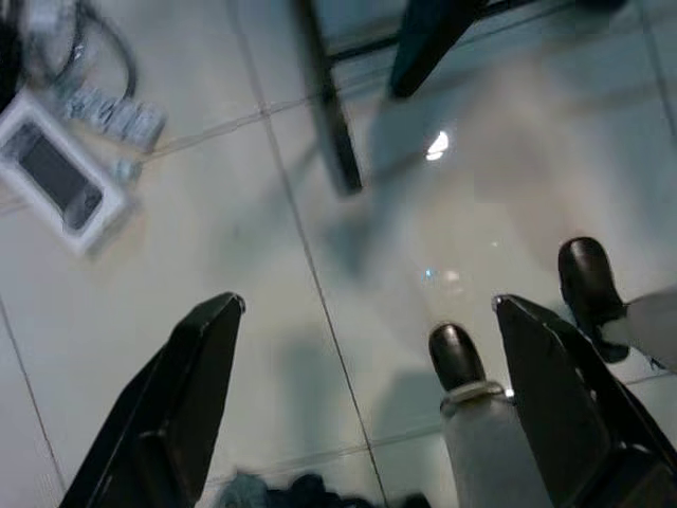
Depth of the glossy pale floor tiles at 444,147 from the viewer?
~65.2 cm.
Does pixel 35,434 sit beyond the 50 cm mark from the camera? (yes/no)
Yes.
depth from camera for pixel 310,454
~68.4 cm.
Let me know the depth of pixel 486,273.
~65.0 cm.
